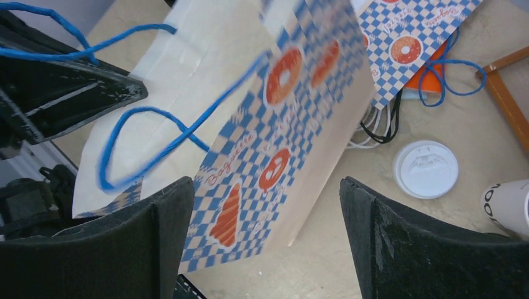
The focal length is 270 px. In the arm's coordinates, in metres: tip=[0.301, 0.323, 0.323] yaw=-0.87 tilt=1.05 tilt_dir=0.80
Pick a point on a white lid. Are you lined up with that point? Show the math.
White lid: pixel (425, 163)
Where the gripper would land, going straight down: (300, 189)
Error right in the picture ≈ 0.188 m
Error up in the picture ≈ 0.037 m
Picture right, in the arm's axes = (cos(yaw), sin(yaw)) = (cos(-0.87), sin(-0.87)) = (0.645, -0.764)
Picture up, in the arm's axes = (-sin(yaw), cos(yaw)) = (0.764, 0.645)
Move = error right × picture right + error up × picture up = 0.188 × (0.645, -0.764) + 0.037 × (0.764, 0.645) = (0.150, -0.120) m
New position = tip + move = (0.301, 0.323) + (0.150, -0.120) = (0.451, 0.203) m
Length of the move = √(0.150² + (-0.120)²) = 0.192 m
Lined up (within 0.02 m)? 0.192 ≥ 0.02, so no
